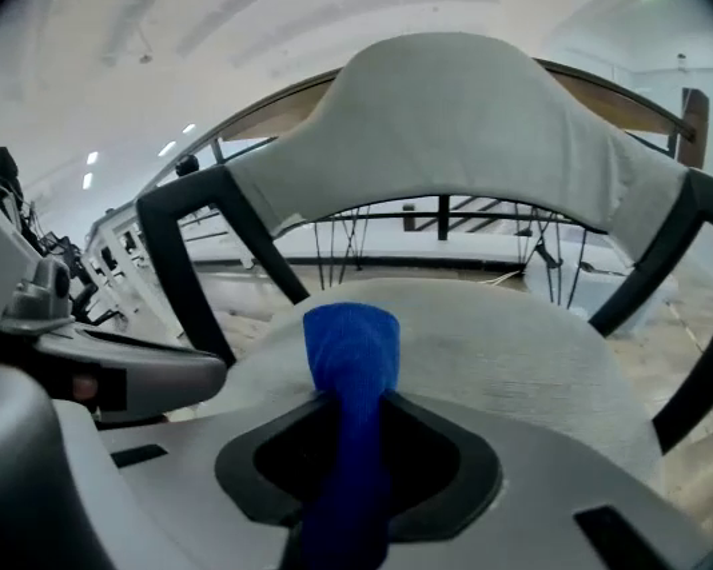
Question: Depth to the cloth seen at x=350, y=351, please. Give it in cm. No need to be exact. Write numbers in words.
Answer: Eleven centimetres.

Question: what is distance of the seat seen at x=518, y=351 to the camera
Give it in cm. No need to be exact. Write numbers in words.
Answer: Fifteen centimetres.

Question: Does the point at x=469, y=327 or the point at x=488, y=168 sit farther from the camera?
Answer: The point at x=488, y=168.

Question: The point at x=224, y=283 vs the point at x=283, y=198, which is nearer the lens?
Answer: The point at x=283, y=198.

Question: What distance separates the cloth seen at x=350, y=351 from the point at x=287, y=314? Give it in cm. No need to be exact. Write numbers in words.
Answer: Seventeen centimetres.

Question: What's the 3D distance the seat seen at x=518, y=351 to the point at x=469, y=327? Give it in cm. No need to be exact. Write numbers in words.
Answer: Five centimetres.

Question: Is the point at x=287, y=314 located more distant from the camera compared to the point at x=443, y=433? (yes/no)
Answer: Yes.

